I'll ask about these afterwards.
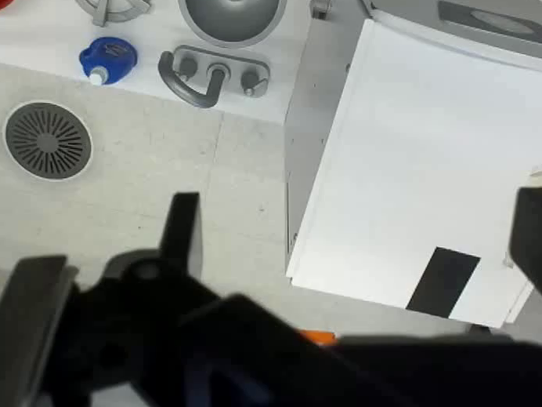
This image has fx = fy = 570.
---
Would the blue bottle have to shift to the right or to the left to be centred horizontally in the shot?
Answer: Right.
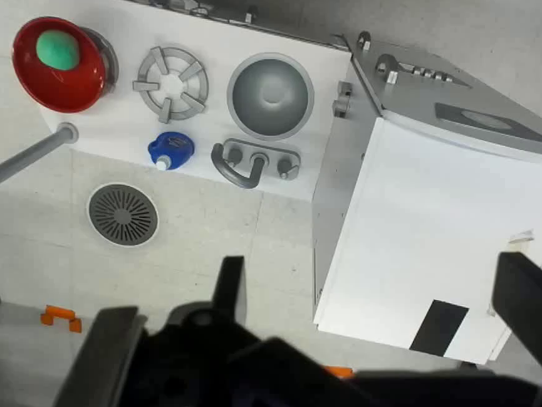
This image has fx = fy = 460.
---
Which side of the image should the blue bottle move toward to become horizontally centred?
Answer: Right.
